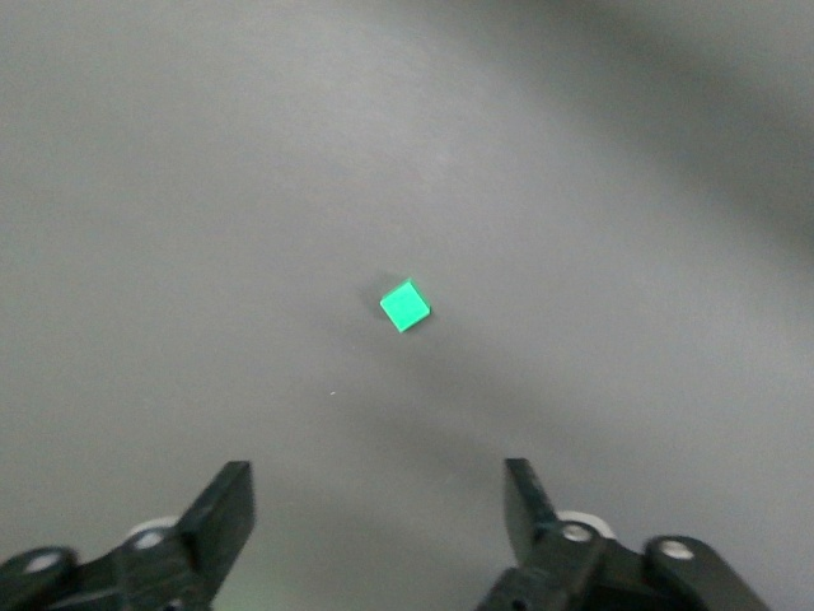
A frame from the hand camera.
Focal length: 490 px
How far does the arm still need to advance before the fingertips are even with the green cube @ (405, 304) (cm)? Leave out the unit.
33.7
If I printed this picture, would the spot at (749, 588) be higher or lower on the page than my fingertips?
lower
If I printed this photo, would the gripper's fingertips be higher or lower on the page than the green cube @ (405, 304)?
lower
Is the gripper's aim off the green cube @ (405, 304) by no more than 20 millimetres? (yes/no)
no
